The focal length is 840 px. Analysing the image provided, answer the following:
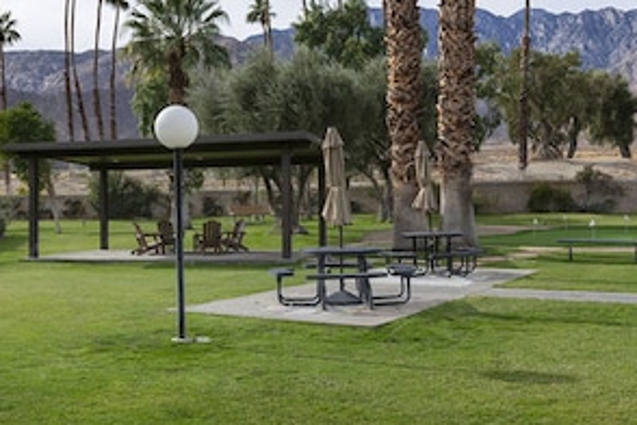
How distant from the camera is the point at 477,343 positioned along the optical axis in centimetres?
857

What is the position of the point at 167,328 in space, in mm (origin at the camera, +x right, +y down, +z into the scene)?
(-1724, 1322, 9498)

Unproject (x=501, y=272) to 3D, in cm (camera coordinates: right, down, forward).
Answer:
(338, 110, 1578)

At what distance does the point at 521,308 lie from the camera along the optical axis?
11.0 m

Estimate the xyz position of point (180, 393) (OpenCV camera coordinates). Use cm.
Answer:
(-106, 139, 640)

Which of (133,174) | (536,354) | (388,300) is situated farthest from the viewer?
(133,174)

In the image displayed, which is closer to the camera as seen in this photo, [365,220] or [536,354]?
[536,354]

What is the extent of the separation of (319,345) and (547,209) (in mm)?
38097

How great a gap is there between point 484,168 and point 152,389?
56.2m

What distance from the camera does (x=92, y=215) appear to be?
4727cm

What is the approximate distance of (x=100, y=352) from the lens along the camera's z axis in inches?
319

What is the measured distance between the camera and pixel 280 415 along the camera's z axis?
578cm

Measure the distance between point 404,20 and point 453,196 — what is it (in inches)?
166

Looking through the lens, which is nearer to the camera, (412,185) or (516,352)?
(516,352)

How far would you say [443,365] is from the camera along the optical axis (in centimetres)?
752

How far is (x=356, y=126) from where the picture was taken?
1246 inches

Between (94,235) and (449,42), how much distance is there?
16.9 metres

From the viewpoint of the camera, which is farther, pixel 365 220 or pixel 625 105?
pixel 625 105

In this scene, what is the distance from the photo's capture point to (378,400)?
6.24 metres

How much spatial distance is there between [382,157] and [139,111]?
18203 millimetres

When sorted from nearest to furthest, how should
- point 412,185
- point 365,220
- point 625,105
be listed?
point 412,185 → point 365,220 → point 625,105

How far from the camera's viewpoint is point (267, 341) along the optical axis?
8672 millimetres

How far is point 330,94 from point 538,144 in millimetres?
49542
